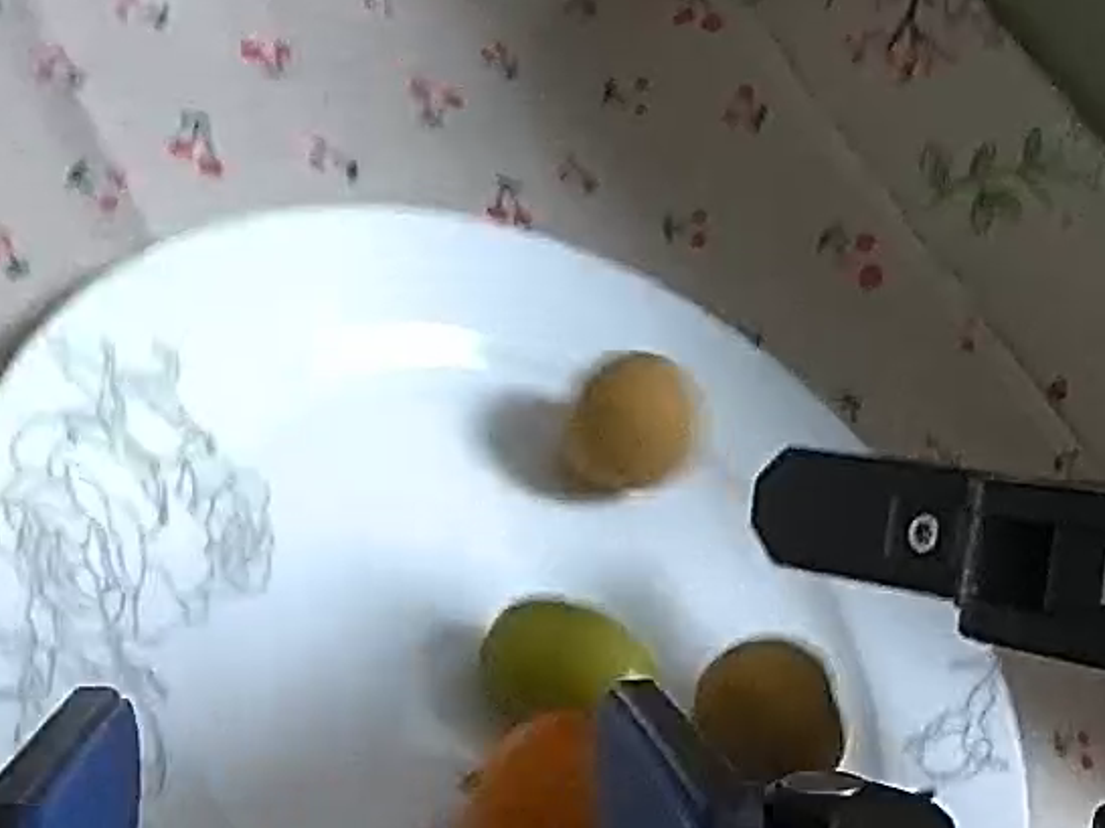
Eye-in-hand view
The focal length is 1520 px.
**Question:** Teleop here, how wide is the brown fruit @ (x=634, y=414) so I can set the jaws?
**Answer:** Approx. 1.0 inches

**Question:** Now find how far the brown fruit @ (x=634, y=414) is from the green fruit @ (x=545, y=652).
**Answer:** Approx. 2.4 inches

